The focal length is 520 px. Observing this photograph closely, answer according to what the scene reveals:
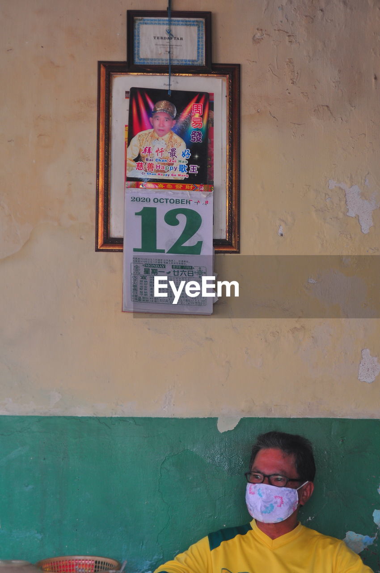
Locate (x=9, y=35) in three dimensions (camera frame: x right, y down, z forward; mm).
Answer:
(-803, -1118, 2299)

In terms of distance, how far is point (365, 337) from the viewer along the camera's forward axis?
2273mm

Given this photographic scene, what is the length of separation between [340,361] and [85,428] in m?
1.14

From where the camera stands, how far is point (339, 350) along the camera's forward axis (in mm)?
2268

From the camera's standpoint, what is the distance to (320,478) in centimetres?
219

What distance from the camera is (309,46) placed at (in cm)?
233

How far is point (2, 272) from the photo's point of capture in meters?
2.26

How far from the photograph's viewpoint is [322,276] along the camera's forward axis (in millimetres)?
2291

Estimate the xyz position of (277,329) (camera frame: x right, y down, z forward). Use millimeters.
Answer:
(384, 188, 2270)

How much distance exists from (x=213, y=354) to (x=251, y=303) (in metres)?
0.28

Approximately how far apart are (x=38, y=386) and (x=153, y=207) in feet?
3.00

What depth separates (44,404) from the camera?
2.21 meters

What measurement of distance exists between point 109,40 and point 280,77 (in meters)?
0.78

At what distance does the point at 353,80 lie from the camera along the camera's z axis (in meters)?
2.33

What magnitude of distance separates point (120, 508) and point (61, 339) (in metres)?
0.75

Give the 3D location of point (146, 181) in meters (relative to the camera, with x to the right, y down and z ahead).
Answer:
(-0.19, -0.46, 2.25)

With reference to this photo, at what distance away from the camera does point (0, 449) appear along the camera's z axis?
2166mm

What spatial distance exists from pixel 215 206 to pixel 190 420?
932mm
